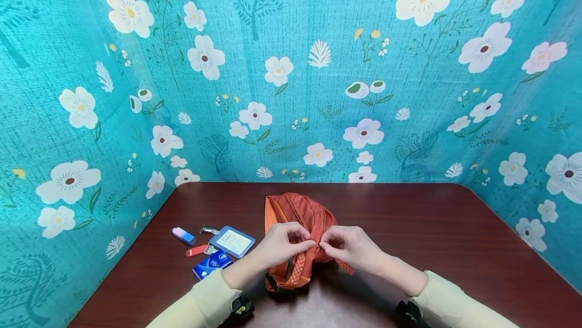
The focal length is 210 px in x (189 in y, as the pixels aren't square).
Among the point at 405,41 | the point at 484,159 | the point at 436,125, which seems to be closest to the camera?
the point at 405,41

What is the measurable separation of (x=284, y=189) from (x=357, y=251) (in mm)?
445

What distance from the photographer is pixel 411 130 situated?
624mm

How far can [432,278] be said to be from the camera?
339mm

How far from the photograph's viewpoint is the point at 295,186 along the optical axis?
801 mm

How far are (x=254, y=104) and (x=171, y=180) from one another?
0.414 meters

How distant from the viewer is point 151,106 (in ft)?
1.975

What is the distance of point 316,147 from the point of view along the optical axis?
2.247 feet

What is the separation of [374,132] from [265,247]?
0.481 meters

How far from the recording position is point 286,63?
20.23 inches

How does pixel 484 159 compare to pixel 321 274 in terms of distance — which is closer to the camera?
pixel 321 274

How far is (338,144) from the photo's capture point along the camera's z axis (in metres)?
0.679

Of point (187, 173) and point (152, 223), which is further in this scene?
point (187, 173)

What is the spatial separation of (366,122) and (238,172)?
455 mm

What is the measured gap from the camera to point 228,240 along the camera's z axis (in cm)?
56.5

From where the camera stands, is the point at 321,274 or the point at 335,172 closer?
the point at 321,274

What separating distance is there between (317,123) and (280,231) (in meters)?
0.367

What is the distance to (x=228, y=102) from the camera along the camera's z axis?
0.577m

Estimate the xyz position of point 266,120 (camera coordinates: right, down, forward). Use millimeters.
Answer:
(-56, -137, 606)

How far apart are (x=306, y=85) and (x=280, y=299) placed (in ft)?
1.797

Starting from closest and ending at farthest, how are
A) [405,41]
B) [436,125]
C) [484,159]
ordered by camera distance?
1. [405,41]
2. [436,125]
3. [484,159]

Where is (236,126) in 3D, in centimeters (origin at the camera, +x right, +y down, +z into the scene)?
(-14.7, -12.1, 62.5)

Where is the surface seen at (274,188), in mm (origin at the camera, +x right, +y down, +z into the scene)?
(-46, 102, 796)
